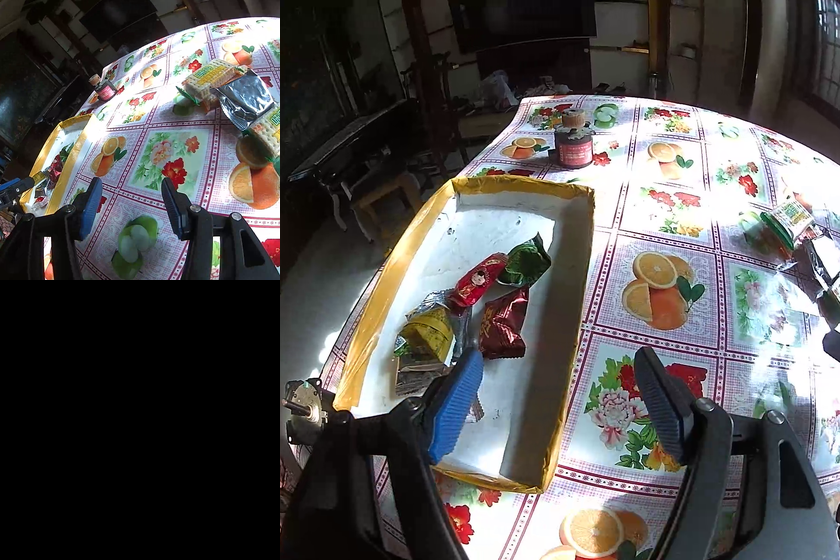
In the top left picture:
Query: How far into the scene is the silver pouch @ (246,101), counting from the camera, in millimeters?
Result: The depth is 141 millimeters.
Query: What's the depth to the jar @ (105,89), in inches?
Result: Looks like 16.3 inches.
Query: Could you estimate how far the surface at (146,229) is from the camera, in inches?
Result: About 5.6 inches from the camera.
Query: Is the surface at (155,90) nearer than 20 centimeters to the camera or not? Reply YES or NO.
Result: NO.
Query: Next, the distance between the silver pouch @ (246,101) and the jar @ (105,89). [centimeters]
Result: I get 37.6 centimeters.
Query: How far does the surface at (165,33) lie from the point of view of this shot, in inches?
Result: The camera is 71.8 inches from the surface at (165,33).
